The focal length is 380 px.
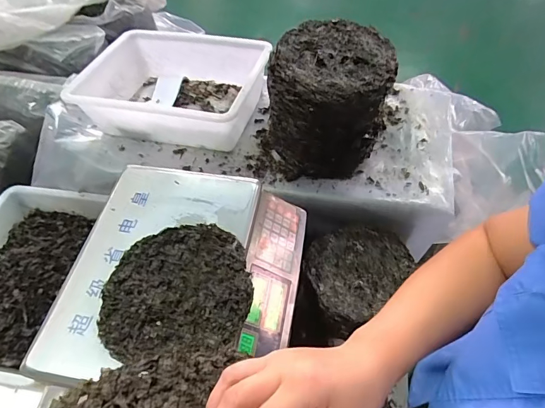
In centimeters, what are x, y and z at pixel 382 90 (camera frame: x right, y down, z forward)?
(17.5, -18.0, 58.2)

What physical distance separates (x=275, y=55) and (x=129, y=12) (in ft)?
2.65

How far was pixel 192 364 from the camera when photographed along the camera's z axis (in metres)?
0.36

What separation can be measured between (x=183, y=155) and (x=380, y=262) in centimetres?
45.4

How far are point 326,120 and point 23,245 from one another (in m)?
0.65

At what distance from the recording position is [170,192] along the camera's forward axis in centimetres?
61.4

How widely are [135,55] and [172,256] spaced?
0.63 meters

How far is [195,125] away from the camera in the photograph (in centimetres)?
72.0

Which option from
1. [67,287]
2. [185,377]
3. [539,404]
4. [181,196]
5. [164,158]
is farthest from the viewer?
[164,158]

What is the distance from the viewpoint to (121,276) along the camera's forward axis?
1.739 ft

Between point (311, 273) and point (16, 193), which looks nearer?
point (311, 273)

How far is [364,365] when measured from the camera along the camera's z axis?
0.931ft

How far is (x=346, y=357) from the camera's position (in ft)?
0.97

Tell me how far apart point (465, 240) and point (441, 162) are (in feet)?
1.29

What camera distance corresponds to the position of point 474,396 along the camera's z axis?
287 millimetres

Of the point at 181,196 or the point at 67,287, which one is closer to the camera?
the point at 67,287

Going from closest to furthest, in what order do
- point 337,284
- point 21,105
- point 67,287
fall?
point 67,287 < point 337,284 < point 21,105

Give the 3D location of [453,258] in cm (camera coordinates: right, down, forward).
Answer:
(19.2, 5.8, 38.5)

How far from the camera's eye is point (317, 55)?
62.3 centimetres

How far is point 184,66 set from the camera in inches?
38.07

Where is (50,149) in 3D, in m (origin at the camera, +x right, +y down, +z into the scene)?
(-0.477, -0.120, 0.861)

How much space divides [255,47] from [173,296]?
1.952 feet

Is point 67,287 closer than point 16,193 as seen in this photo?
Yes
